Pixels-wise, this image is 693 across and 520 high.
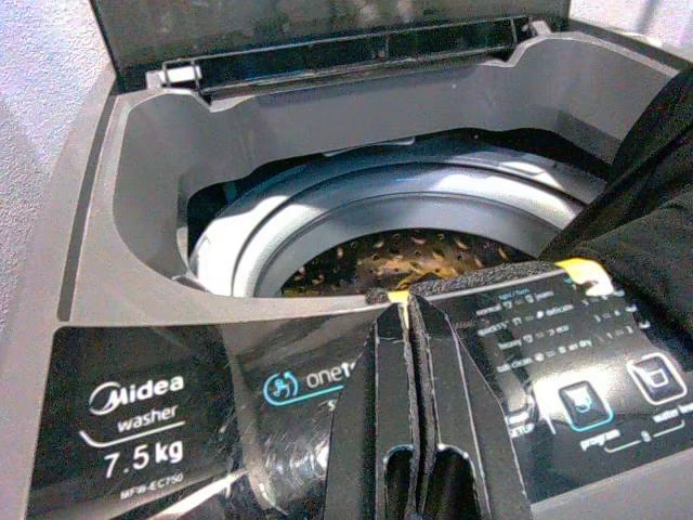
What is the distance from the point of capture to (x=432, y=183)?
530mm

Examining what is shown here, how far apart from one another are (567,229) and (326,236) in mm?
266

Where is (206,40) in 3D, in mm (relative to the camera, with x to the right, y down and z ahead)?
(-122, -186, 377)

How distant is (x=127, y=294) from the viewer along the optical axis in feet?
0.608

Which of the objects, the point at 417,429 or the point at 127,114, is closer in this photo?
the point at 417,429

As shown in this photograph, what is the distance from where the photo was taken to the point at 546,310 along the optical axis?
174mm

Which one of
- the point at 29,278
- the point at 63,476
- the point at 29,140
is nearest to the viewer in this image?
the point at 63,476

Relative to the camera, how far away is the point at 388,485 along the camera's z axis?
0.069 metres

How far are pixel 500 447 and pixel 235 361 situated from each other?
11.2 centimetres

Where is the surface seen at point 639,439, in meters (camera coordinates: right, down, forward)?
(0.097, 0.060, 0.145)

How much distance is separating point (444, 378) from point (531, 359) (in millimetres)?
97

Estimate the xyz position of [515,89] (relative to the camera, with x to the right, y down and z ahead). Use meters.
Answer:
(0.166, -0.167, 0.436)

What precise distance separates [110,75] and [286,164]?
0.606 ft

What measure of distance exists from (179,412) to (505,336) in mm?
120

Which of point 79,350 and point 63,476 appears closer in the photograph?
point 63,476

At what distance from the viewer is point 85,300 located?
0.182 m

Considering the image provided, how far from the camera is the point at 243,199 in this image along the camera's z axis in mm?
459

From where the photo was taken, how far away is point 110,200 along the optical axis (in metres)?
0.236

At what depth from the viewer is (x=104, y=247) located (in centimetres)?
20.9

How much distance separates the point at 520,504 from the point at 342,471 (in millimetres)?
26

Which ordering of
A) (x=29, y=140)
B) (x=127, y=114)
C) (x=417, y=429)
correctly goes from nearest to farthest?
(x=417, y=429)
(x=127, y=114)
(x=29, y=140)

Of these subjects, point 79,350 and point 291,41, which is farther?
point 291,41

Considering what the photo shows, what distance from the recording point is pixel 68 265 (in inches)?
7.72
